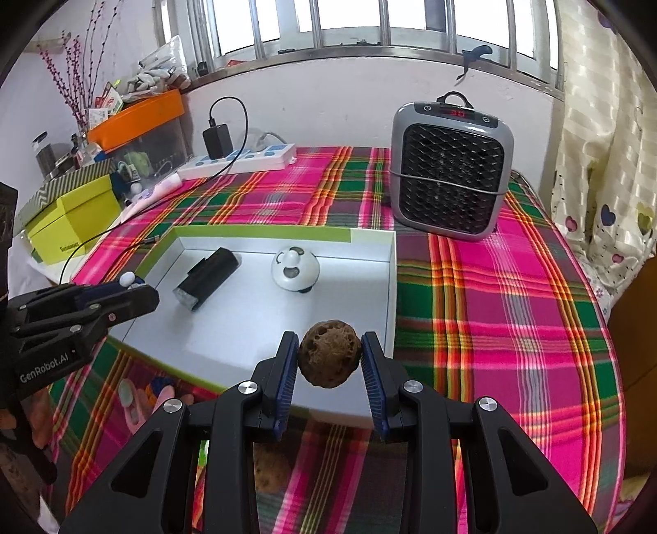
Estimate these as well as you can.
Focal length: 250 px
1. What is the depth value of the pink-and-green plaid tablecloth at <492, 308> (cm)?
About 17.9 centimeters
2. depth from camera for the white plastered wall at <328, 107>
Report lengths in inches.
About 18.0 inches
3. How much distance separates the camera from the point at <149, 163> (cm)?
About 44.8 centimeters
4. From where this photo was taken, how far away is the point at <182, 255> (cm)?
About 26.0 centimeters
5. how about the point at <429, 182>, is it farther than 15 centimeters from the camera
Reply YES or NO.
YES
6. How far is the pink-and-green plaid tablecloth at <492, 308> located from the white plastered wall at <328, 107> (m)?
About 0.497 meters
